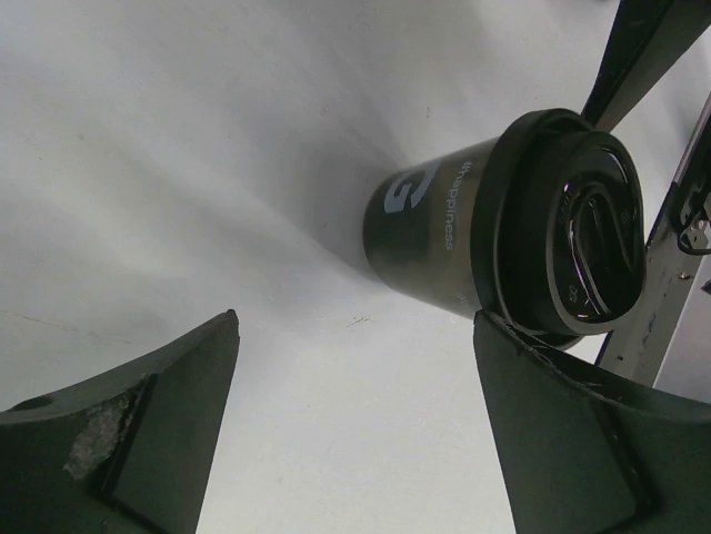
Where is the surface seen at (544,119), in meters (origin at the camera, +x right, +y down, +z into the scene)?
(0.064, -0.052, 0.148)

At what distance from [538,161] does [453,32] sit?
144 mm

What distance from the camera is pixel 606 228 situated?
161mm

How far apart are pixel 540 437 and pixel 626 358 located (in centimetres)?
39.0

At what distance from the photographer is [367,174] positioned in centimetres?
23.0

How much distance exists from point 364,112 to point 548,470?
0.18 m

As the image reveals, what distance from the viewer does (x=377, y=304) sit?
242 mm

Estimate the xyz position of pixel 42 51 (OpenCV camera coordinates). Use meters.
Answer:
(-0.107, -0.074, 0.146)

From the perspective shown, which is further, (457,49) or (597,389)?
(457,49)

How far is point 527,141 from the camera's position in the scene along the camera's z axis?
0.15 metres

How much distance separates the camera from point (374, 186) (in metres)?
0.23

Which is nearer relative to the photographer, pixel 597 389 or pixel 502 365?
pixel 597 389

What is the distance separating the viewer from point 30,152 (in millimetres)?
147

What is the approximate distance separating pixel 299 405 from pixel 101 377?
140mm

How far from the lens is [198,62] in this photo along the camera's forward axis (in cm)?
17.7

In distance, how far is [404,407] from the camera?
26.2 cm

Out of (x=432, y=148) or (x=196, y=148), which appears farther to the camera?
(x=432, y=148)

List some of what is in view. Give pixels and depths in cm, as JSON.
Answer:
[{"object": "cup", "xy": [500, 223], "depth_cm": 14.3}]
